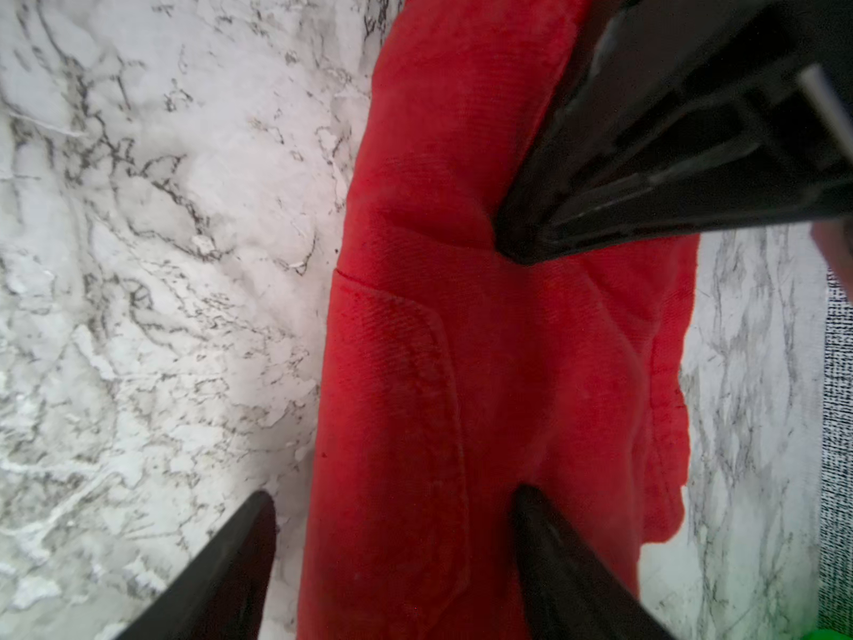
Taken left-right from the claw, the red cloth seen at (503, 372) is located 2.9 cm right.
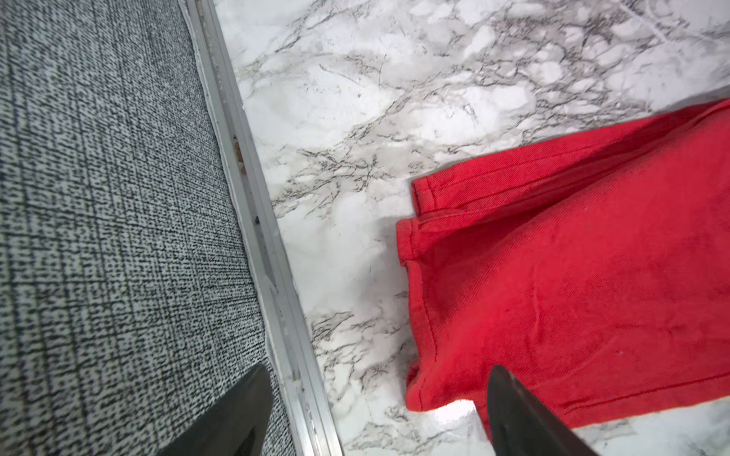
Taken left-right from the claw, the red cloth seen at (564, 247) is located 16.0 cm right.
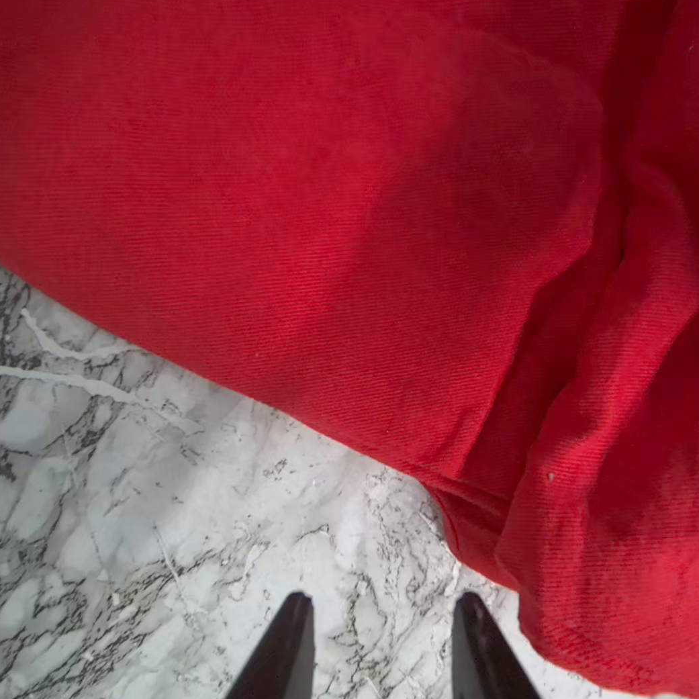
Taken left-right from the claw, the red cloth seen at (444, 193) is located 2.4 cm right.
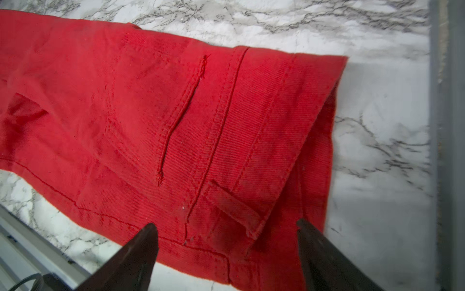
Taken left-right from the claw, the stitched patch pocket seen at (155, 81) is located 7.4 cm left.
